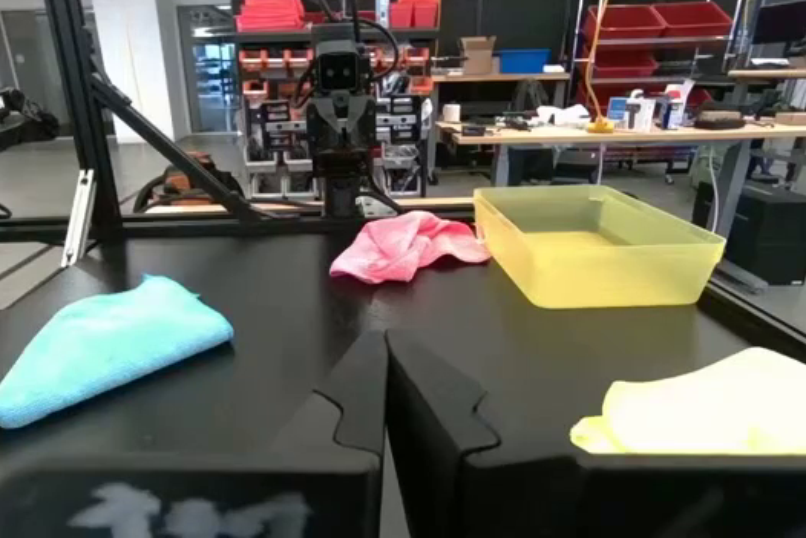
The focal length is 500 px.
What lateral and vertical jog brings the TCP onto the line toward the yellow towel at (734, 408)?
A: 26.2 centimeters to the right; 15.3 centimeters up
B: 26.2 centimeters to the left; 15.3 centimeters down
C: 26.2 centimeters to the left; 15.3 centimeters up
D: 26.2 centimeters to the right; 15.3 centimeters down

D

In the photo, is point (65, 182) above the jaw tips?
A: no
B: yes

B

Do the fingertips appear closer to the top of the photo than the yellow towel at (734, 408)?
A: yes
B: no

A

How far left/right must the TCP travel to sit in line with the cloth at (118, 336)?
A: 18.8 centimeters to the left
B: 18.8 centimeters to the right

A

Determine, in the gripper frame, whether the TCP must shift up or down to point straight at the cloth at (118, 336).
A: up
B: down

B

